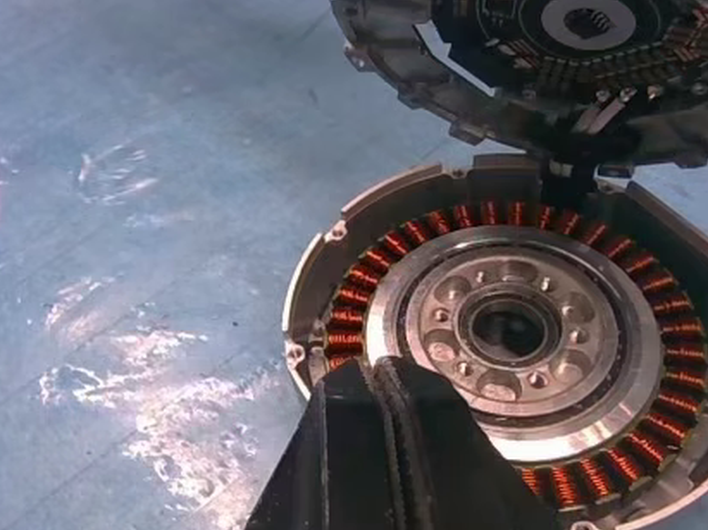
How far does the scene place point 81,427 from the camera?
0.166 meters

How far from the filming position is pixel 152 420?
0.167 m

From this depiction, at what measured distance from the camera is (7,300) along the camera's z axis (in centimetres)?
19.1

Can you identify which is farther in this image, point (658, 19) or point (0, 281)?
point (0, 281)

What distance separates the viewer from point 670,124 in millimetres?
143

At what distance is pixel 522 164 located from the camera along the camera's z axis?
0.557ft

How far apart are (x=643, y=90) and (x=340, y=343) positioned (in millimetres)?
80

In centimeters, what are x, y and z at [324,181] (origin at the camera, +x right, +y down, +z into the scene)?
(-0.9, -2.6, 21.7)

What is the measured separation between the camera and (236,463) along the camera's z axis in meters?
0.160

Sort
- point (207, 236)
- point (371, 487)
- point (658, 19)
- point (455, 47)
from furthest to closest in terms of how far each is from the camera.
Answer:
point (207, 236)
point (455, 47)
point (658, 19)
point (371, 487)

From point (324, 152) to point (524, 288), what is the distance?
0.093m

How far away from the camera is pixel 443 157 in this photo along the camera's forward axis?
0.221 m

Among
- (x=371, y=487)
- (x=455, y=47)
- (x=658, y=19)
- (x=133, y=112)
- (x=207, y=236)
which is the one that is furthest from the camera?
(x=133, y=112)

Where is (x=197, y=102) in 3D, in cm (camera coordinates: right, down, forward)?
(-5.6, -5.8, 24.1)

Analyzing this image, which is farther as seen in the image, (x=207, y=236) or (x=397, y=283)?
(x=207, y=236)

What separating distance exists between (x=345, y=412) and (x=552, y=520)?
24mm

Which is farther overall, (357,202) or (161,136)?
(161,136)

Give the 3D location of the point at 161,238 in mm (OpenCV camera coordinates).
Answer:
(-59, -8, 204)

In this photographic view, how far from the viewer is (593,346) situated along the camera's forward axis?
0.487ft

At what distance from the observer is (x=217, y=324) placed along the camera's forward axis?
18.5 cm

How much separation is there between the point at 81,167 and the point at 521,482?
0.643 ft
